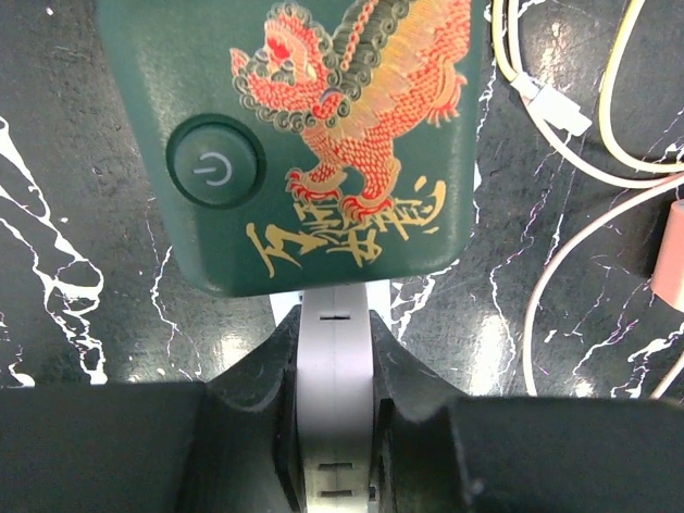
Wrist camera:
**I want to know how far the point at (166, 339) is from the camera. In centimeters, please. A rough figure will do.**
approximately 19 cm

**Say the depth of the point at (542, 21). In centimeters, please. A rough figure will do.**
approximately 14 cm

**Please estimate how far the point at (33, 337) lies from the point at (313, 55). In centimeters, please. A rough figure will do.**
approximately 20 cm

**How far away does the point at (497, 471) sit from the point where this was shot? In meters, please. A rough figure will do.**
approximately 0.04 m

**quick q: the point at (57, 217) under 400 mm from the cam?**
yep

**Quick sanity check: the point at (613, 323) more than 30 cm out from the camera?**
nope

